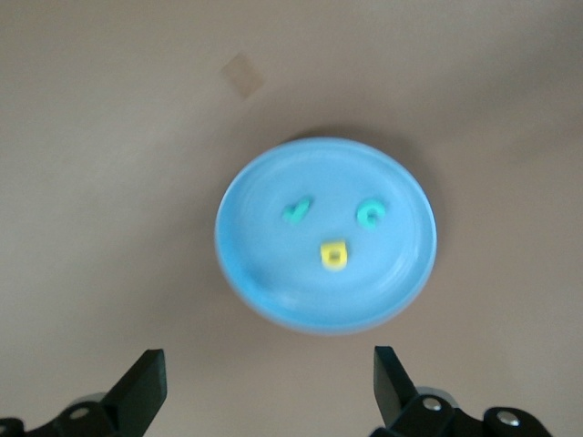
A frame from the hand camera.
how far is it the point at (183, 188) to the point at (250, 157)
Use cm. About 7.3 cm
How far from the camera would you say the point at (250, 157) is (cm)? About 31.2 cm
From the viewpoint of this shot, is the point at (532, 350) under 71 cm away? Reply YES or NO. YES
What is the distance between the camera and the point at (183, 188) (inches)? About 13.1 in
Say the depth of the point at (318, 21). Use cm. About 25.9 cm
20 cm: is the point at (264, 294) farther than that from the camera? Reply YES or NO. YES
